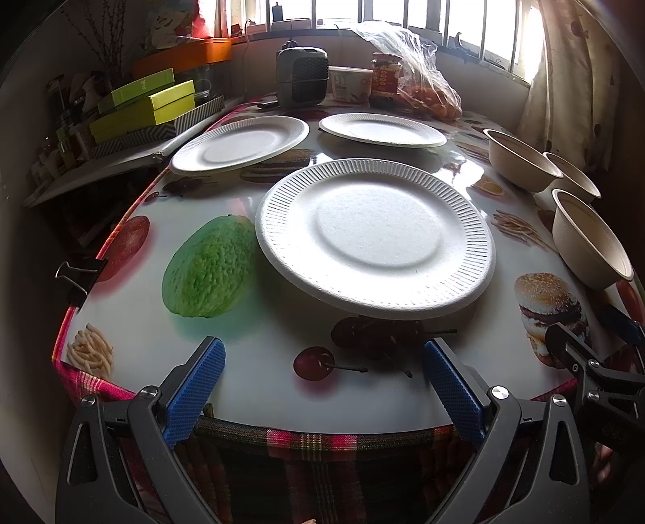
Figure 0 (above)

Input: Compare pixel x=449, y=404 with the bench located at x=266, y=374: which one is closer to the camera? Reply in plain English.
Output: Looks like pixel x=449, y=404.
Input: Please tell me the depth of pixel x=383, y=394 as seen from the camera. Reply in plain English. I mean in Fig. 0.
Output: 3.9 inches.
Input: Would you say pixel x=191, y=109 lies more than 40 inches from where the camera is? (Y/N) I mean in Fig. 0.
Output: N
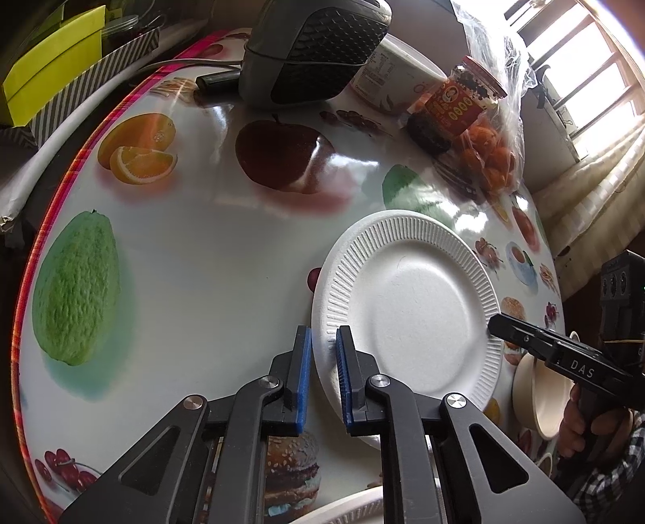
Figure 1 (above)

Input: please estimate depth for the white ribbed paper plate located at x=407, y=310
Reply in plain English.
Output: Close to 6.3 inches.
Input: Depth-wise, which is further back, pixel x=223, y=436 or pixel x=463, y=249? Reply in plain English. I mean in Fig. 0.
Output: My answer is pixel x=463, y=249.
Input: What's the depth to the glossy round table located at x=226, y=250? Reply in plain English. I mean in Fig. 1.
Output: Looks like 5.2 inches.
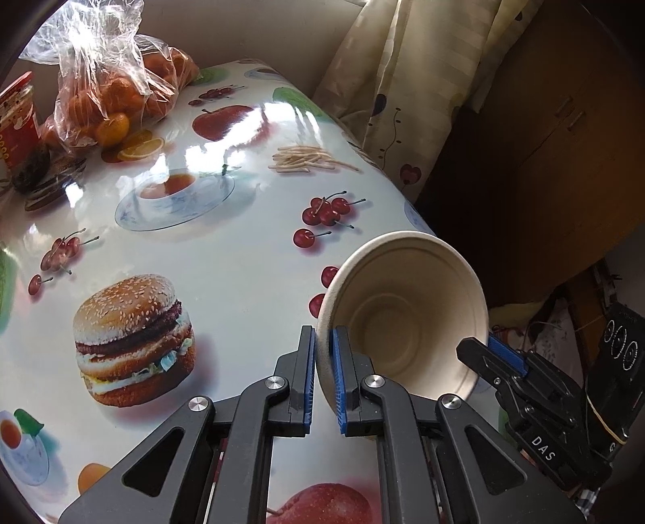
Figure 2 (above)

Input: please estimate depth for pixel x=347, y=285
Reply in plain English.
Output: I'd estimate 5.7 inches.
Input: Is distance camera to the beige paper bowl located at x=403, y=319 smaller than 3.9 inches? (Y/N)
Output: N
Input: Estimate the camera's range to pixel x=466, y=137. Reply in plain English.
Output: Its depth is about 25.0 inches.
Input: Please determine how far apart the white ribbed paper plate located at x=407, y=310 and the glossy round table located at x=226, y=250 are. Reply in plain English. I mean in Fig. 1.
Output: Somewhere around 4.8 inches.
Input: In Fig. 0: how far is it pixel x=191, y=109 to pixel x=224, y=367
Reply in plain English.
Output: Approximately 23.1 inches.
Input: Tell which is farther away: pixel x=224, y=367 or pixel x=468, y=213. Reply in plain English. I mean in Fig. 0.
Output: Farther: pixel x=468, y=213
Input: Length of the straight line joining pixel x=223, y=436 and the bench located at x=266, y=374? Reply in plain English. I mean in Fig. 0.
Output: They're about 1.5 inches apart.
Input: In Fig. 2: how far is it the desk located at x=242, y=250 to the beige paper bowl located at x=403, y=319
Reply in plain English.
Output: ~5.2 inches
